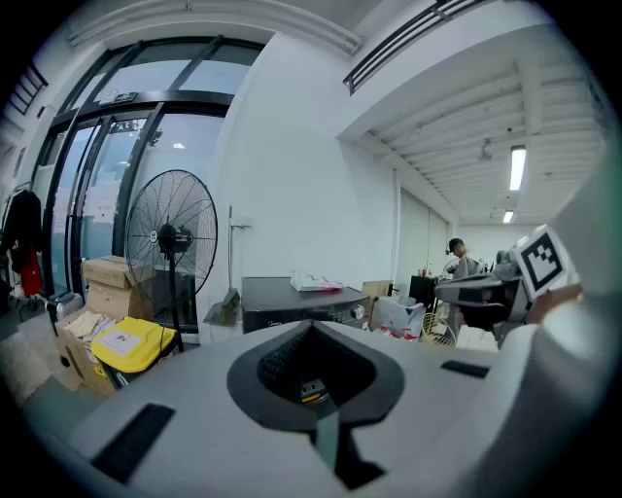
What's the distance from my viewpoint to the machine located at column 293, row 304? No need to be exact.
0.5 m
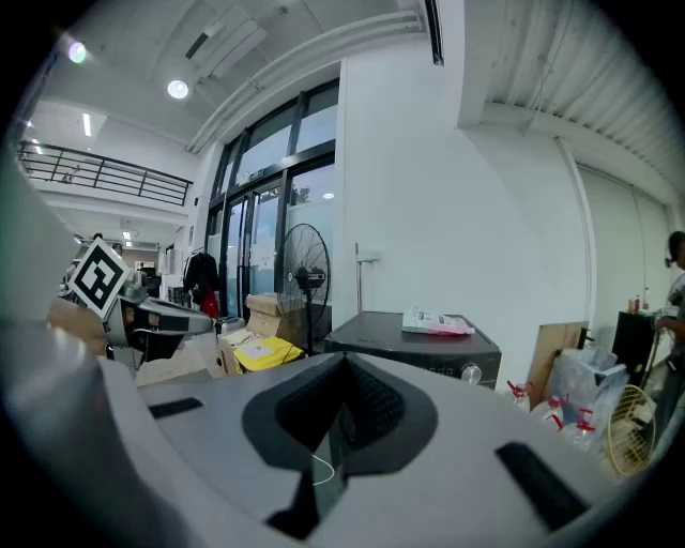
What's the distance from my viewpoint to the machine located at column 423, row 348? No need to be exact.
0.5 m
